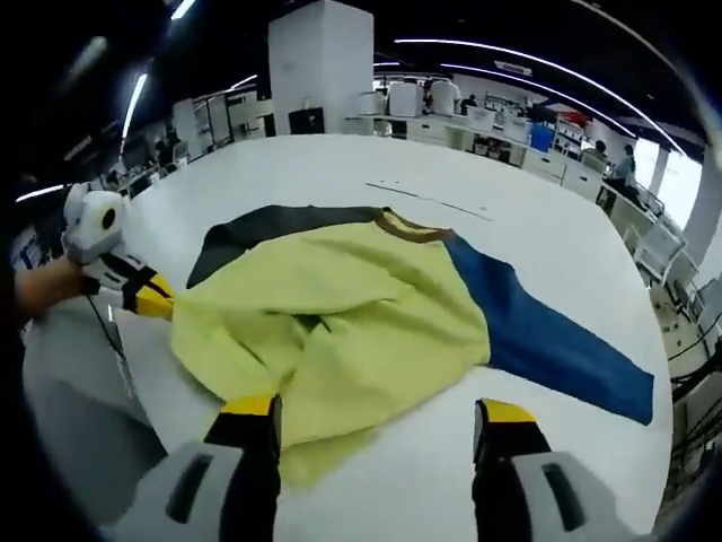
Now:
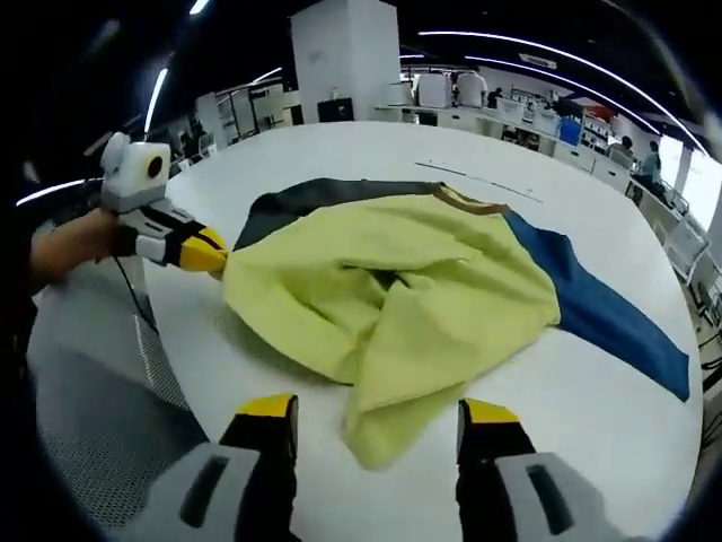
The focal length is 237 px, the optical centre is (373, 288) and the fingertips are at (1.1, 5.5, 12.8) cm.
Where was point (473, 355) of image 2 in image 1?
[384, 400]
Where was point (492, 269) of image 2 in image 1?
[420, 307]
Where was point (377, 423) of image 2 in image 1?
[300, 456]
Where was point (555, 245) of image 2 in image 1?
[496, 275]
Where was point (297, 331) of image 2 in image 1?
[231, 375]
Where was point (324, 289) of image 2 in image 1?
[256, 332]
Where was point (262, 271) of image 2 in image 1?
[204, 315]
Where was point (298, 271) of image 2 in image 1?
[235, 314]
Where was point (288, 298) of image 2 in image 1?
[227, 339]
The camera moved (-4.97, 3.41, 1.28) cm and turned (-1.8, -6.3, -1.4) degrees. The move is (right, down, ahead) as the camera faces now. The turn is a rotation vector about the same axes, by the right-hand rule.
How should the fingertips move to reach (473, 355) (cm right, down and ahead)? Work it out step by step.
Same point in image 1: (384, 400)
Lens distortion: too large to triangulate
Depth by eye ≈ 16.8 cm
Right of the camera ≈ 7.7 cm
Down from the camera ≈ 5.2 cm
From the fingertips = (right, down, depth) − fingertips = (7.7, 5.2, 16.8) − (1.1, 5.5, 12.8) = (6.6, -0.3, 4.0) cm
Between the fingers? no
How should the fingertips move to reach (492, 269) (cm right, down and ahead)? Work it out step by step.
Same point in image 1: (420, 307)
Lens distortion: too large to triangulate
Depth by eye ≈ 22.8 cm
Right of the camera ≈ 12.5 cm
Down from the camera ≈ -2.0 cm
From the fingertips = (right, down, depth) − fingertips = (12.5, -2.0, 22.8) − (1.1, 5.5, 12.8) = (11.4, -7.5, 10.0) cm
Between the fingers? no
